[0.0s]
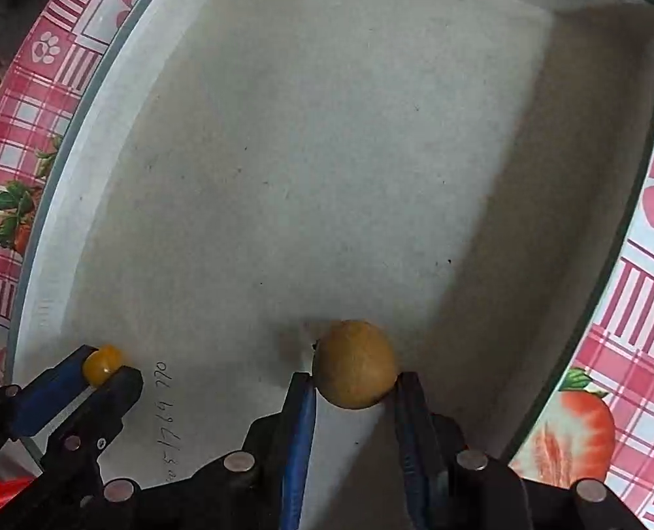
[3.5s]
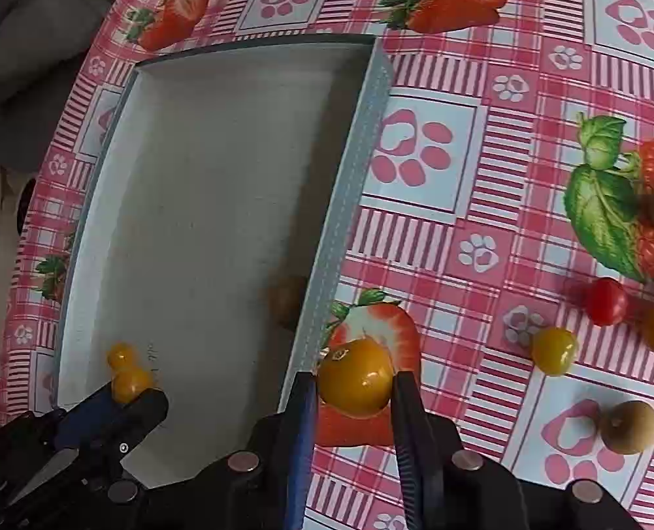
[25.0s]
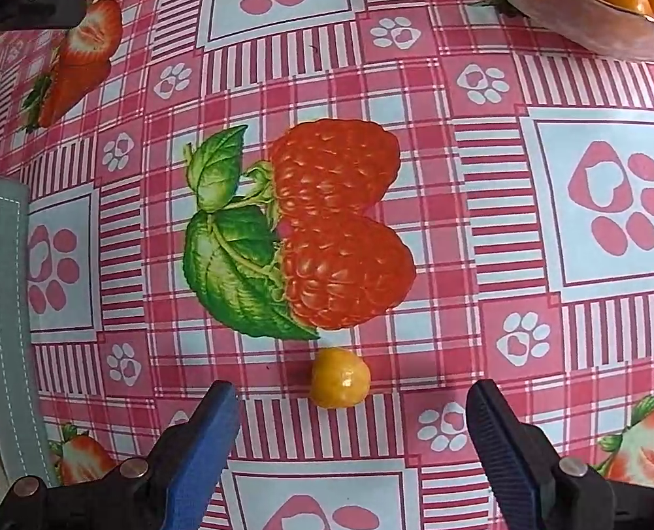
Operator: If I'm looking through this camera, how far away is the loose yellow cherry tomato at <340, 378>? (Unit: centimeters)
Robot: 11.8
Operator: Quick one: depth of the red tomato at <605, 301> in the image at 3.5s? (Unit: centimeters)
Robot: 14.0
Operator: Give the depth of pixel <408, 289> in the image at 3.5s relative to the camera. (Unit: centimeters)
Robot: 19.5
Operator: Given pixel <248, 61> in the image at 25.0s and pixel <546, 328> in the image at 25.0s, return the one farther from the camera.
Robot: pixel <248, 61> in the image at 25.0s
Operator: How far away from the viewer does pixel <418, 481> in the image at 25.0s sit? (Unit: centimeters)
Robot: 12.5
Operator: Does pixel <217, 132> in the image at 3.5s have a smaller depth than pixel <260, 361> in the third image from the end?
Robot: No
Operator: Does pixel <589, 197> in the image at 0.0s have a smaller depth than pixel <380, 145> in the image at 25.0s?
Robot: Yes
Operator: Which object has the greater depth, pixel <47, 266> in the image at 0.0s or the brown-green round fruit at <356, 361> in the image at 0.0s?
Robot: pixel <47, 266> in the image at 0.0s
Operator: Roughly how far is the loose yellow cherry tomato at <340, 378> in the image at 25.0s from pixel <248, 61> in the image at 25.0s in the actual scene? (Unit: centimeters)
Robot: 13.0
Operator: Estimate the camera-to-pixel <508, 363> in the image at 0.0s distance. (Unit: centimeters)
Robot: 11.4
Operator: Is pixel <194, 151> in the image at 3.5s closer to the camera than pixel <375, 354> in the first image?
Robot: No
